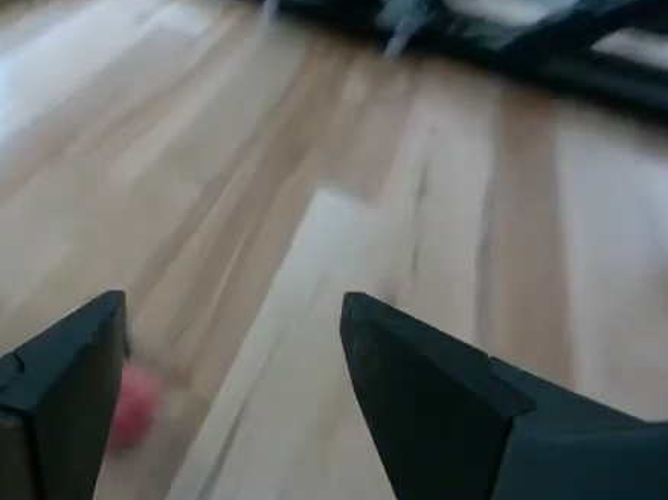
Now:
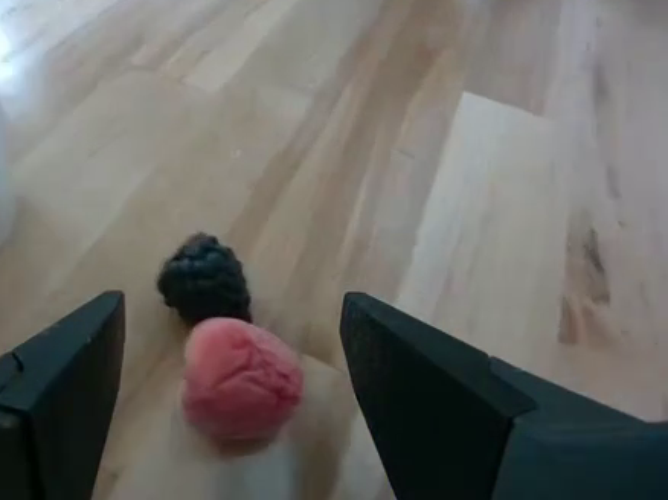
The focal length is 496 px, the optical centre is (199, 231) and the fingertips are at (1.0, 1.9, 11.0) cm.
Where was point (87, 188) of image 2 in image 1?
[21, 260]
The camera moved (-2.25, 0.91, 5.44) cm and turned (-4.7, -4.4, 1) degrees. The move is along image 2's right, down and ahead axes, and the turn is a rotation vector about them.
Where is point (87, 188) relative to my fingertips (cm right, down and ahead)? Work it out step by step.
Match in image 1: (21, 260)
Lens distortion: small
Corrected for the turn = (21, 260) rotated by (4.7, 4.4, -1) degrees = (63, 222)
Parallax in y = 222 − 188 = 34 px
Pixels from centre = 222 − 231 = -9 px
Depth = (focal length × move down − pixels from centre × move ahead) / parallax = (496 × 0.91 − (-9) × 5.44) / 34 = (451.36 − (-48.96)) / 34 = 500.32 / 34 = 14.7 cm
Right of the camera = (x − centre x) × depth / focal length = (87 − 199) × 14.7 / 496 = -3.3 cm
Down from the camera = (y − centre y) × depth / focal length = (188 − 231) × 14.7 / 496 = -1.3 cm
Offset = (right, down, depth) − fingertips = (-3.3, -1.3, 14.7) − (1.0, 1.9, 11.0) = (-4.3, -3.2, 3.7) cm
Between the fingers? no
